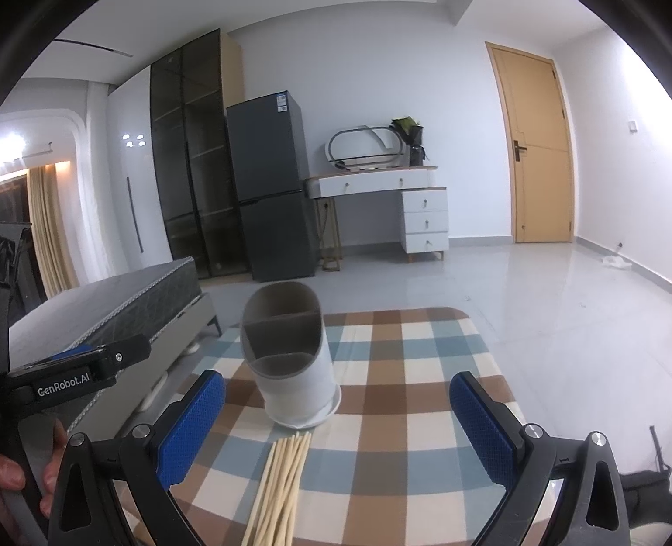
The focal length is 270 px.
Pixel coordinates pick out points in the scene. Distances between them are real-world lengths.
What is the direct line distance between the spot at (x=454, y=363) and the spot at (x=206, y=419)?
Answer:
Approx. 41.0 cm
Between the holder seen at (x=288, y=354) and the spot at (x=170, y=209), how far is it? Not visible? Then just say "n/a".
Answer:
Approx. 222.7 cm
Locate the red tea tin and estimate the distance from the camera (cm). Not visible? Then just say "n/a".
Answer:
n/a
What depth does the camera see the chopsticks seen at (x=280, y=490) at? Not visible? Then just say "n/a".
Answer:
Approx. 22.2 cm
